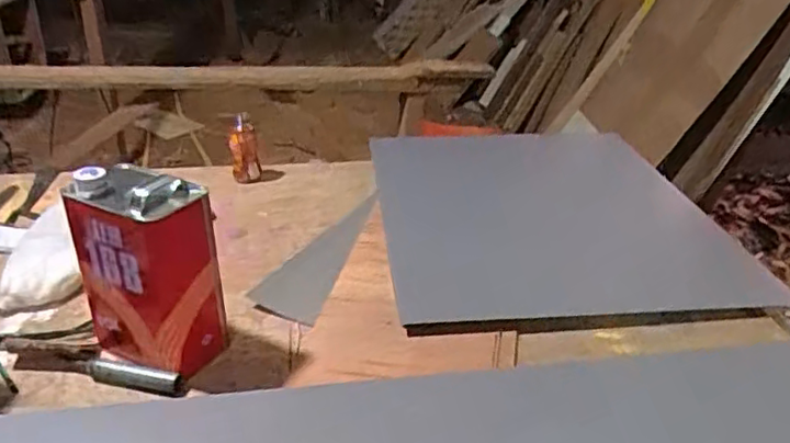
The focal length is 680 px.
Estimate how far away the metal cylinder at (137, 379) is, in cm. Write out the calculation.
Endpoints: (87, 368), (187, 388)
Physical size: about 12.9 cm
Apparent size = sqrt((187 - 87)^2 + (388 - 368)^2) = 102 px
Distance from the camera = focal length * physical size / apparent size = 680 * 12.9 / 102 = 86.0 cm
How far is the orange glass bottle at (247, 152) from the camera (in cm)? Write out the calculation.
Endpoints: (238, 113), (251, 182)
Physical size: about 14.8 cm
Apparent size = sqrt((251 - 238)^2 + (182 - 113)^2) = 70 px
Distance from the camera = focal length * physical size / apparent size = 680 * 14.8 / 70 = 143.8 cm
